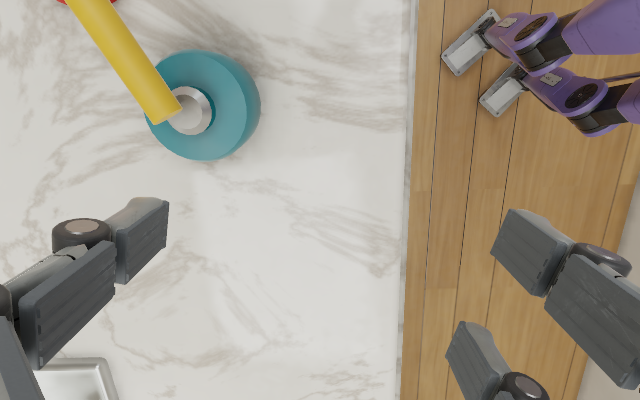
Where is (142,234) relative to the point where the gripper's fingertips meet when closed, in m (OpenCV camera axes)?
(-0.063, -0.011, -0.025)

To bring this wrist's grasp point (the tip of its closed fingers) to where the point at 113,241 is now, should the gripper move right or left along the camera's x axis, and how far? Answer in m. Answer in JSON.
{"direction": "left", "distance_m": 0.067}

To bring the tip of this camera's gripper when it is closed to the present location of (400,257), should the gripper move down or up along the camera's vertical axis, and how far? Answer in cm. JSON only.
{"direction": "down", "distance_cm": 4.6}

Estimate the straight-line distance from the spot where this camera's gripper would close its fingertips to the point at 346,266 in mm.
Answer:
281

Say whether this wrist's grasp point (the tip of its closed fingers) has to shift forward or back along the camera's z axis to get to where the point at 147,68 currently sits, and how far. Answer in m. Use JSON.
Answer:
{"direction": "forward", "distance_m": 0.097}

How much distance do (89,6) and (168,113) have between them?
7.8 cm

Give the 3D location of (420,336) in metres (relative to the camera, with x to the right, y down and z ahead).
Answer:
(0.456, 0.619, 1.596)

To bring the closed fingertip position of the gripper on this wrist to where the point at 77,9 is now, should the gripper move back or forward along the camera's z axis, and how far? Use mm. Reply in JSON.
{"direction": "forward", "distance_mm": 81}

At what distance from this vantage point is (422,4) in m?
1.145

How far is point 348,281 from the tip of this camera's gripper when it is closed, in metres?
0.292

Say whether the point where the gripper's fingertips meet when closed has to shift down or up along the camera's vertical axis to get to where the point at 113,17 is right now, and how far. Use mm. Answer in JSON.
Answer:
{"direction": "up", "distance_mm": 143}

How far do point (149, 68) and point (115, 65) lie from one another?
0.021 meters

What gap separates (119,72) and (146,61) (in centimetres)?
1.9

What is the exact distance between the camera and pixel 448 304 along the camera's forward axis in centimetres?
153.5

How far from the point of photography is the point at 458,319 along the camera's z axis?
1.561 metres

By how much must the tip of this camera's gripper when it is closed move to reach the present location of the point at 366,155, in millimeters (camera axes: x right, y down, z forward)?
(47, -70, 228)

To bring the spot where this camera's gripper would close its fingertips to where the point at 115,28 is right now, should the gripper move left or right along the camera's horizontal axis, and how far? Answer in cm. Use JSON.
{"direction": "left", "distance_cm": 13.7}

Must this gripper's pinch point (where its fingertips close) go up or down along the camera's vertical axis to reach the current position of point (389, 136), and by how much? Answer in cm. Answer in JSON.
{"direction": "up", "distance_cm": 8.9}

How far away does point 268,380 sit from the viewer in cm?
48.1

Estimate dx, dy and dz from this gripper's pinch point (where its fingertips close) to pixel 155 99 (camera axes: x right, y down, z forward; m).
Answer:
(-0.116, -0.093, 0.099)
